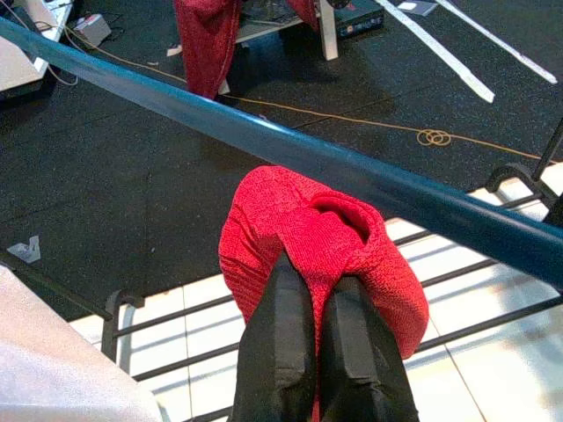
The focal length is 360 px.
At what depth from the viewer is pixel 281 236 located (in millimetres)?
88

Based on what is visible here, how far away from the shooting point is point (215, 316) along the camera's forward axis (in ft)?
2.748

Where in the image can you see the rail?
(263,140)

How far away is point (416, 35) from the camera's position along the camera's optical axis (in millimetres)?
1356

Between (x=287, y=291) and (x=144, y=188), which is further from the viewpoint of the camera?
(x=144, y=188)

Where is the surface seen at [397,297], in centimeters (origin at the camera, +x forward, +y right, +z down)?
(8.1, 2.6, 2.0)

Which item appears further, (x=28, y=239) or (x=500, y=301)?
(x=28, y=239)

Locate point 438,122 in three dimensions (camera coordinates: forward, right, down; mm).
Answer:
(1057, 455, -262)

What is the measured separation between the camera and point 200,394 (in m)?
0.749

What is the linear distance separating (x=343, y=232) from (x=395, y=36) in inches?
60.13

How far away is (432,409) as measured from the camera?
0.647 m

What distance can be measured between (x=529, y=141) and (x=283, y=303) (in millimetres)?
1121

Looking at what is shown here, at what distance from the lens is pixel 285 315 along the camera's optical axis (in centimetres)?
6.5

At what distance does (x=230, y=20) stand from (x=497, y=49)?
89.9cm

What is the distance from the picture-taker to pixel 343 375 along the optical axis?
0.060m

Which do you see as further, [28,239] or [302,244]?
[28,239]

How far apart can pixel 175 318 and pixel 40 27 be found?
172.4cm

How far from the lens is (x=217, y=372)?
0.767 meters
